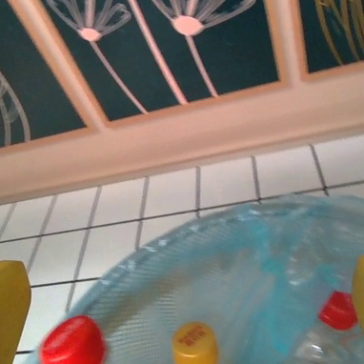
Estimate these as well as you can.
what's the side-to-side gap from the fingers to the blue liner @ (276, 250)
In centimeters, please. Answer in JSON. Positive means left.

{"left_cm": -5.5}

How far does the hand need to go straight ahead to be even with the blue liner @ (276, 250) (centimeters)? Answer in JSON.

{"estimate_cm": 10.4}

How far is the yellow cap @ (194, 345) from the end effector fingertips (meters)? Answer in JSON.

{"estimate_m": 0.182}

